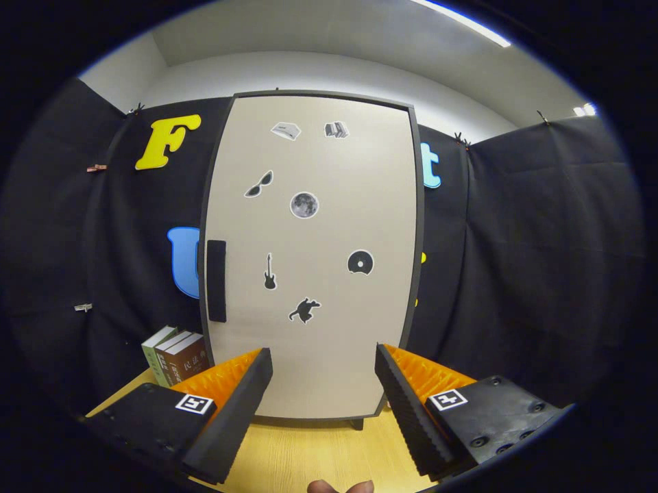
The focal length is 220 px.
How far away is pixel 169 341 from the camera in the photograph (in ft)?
1.493

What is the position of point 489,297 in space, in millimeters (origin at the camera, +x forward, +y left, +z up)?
(847, -768, -267)

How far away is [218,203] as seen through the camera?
1.114 feet

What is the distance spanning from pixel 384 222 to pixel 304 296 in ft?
0.619

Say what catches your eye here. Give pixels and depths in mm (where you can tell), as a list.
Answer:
- tall beige cabinet (314, 260): 354 mm
- dark vertical handle (216, 281): 335 mm
- light wooden table (317, 452)

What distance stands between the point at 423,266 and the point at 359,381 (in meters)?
0.756

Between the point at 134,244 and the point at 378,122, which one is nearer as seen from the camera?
the point at 378,122

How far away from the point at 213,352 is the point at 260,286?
0.192 meters

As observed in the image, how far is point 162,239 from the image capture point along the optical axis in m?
0.702

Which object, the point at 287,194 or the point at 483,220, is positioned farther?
the point at 483,220

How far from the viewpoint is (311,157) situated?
350 mm

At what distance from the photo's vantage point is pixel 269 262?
0.349 meters

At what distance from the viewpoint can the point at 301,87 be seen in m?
0.907

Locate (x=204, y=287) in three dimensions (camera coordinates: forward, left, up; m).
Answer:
(0.341, 0.215, -0.079)

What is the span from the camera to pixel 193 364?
45.9 centimetres

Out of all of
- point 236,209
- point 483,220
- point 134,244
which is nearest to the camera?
point 236,209

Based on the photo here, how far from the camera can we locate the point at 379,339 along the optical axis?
1.202ft

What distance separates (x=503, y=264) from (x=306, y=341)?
3.083 feet
